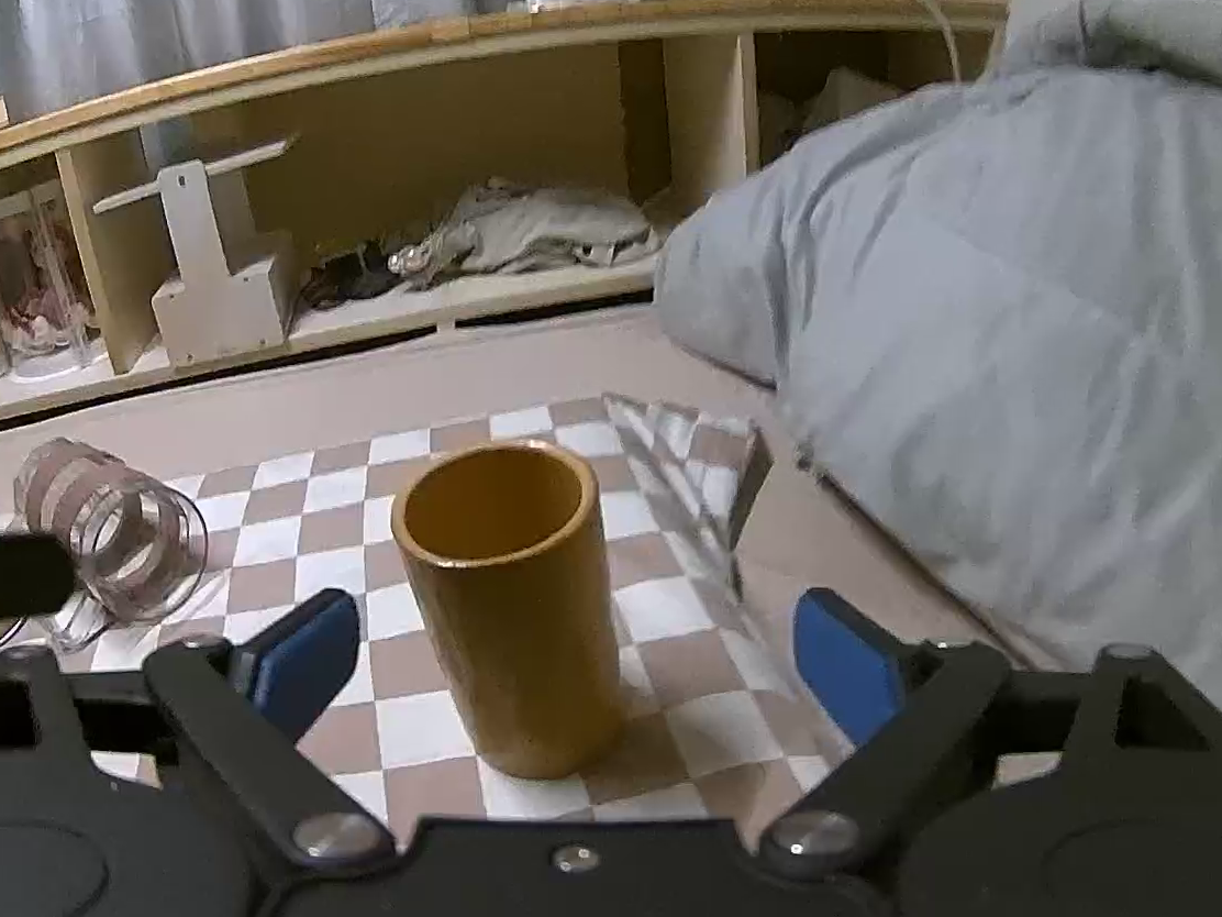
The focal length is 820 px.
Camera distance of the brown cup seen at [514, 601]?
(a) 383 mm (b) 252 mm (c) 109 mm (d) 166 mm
b
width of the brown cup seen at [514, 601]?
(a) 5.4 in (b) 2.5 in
b
